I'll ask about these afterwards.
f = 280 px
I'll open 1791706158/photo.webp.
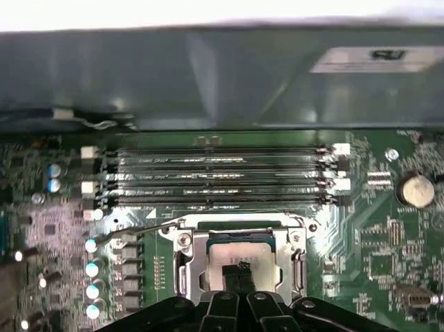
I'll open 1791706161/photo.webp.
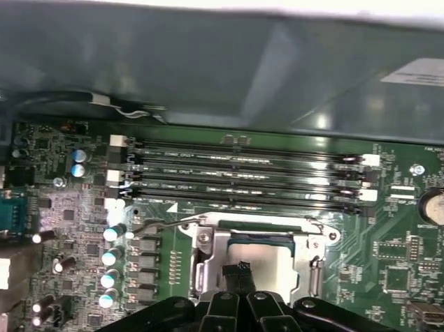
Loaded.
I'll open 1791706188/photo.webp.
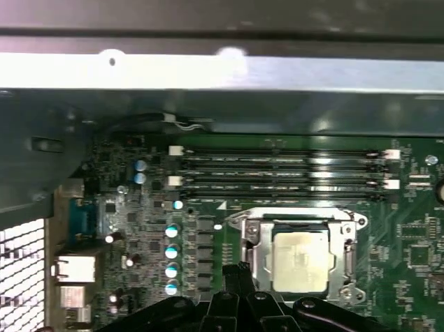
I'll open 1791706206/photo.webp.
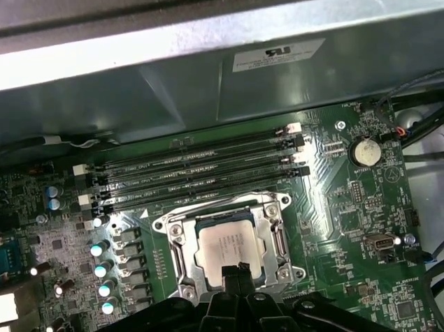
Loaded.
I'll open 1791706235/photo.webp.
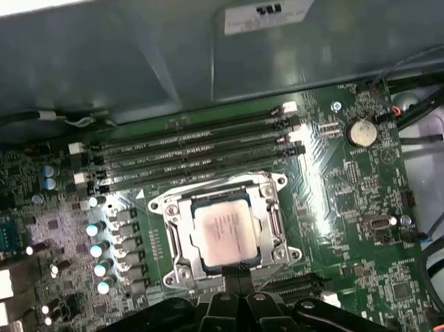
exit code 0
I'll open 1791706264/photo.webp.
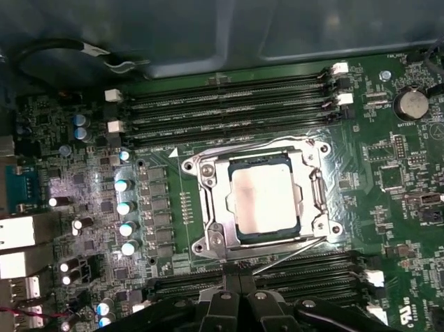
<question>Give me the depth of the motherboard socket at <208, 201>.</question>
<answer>18.4 cm.</answer>
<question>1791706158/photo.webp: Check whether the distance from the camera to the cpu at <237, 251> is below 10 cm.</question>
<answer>No.</answer>
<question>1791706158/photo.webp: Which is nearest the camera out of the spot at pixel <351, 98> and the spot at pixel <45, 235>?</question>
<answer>The spot at pixel <351, 98>.</answer>
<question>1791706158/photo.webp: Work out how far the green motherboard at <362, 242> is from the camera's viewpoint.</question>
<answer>17.9 cm.</answer>
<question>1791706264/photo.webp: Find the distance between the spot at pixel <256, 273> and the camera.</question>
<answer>18.2 cm.</answer>
